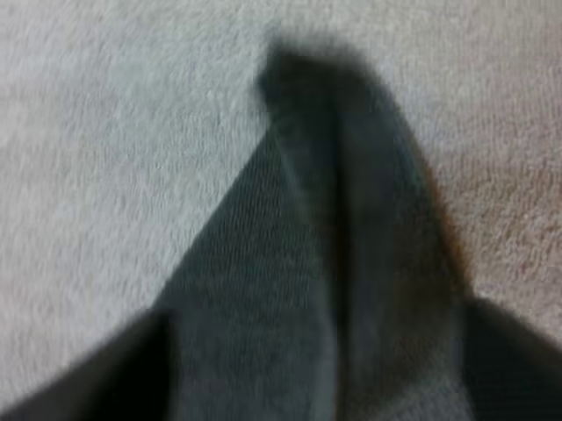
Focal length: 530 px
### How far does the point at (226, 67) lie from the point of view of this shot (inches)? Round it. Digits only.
12

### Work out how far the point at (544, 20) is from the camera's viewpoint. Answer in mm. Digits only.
233

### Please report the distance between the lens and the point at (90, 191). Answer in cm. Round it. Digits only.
32

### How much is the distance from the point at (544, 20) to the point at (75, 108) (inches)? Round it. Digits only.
10

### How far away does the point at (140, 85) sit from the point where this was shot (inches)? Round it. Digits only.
12

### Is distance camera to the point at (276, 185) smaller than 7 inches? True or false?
false

